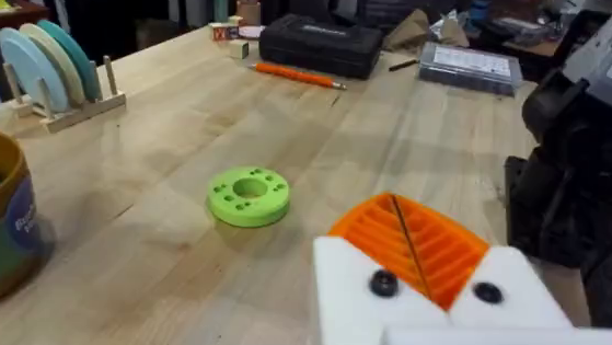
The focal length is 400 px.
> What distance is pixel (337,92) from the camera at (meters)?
0.729 m
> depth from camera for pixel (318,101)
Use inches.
27.1 in
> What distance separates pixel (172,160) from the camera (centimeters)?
49.8 cm
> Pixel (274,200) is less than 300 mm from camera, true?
nope
